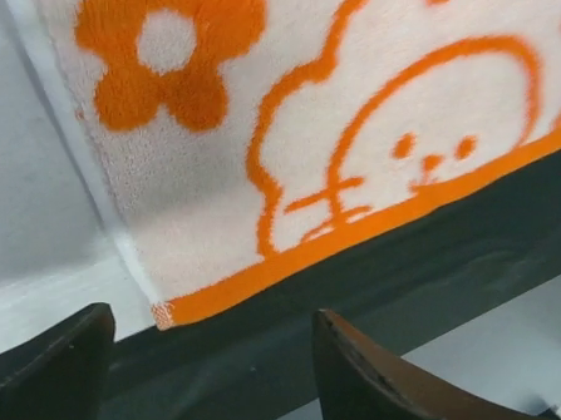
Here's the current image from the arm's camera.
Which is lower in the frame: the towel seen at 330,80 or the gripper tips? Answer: the gripper tips
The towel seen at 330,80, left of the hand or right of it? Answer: right
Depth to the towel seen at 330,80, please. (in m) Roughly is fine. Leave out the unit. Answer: 0.16
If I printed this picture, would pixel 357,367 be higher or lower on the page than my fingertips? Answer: lower
